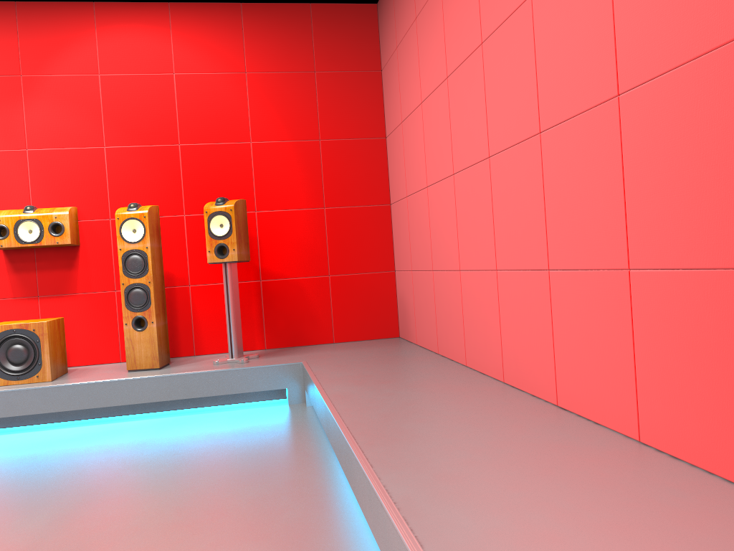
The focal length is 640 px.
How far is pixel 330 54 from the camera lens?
468cm

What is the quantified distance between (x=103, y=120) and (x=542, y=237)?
3343 mm

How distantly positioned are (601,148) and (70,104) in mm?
3747

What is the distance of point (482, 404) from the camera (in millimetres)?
2436

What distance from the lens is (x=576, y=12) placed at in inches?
79.1

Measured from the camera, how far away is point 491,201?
9.24ft

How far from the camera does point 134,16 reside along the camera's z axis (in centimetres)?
443

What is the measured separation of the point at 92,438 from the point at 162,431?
14.1 inches

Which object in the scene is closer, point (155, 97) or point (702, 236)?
point (702, 236)

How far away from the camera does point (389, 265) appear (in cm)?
477

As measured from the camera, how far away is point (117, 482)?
2.59m

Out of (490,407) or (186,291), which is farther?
(186,291)

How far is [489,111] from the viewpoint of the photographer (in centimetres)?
276

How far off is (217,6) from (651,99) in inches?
145

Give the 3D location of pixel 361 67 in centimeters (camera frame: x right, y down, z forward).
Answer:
(-4, -154, 472)

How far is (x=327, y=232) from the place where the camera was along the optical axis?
4683 mm

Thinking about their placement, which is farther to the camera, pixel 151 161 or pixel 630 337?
pixel 151 161

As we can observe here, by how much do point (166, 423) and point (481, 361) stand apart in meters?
1.80

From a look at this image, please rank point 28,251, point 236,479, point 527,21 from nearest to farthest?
point 527,21 < point 236,479 < point 28,251

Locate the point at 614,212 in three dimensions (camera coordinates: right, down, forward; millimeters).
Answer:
(733, -188, 1881)

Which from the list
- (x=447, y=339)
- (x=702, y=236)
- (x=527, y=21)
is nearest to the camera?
(x=702, y=236)

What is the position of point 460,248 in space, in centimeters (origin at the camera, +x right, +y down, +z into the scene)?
(48, -14, 327)

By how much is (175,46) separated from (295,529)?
11.9 ft
